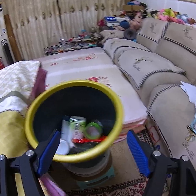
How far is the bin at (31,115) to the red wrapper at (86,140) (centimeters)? About 18.3 cm
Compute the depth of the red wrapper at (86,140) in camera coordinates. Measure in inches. About 12.5 in
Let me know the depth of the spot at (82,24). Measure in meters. About 2.206 m
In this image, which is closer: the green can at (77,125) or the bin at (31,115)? The bin
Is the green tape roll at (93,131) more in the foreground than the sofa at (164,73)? Yes
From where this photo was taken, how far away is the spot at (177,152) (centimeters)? About 40.1 cm
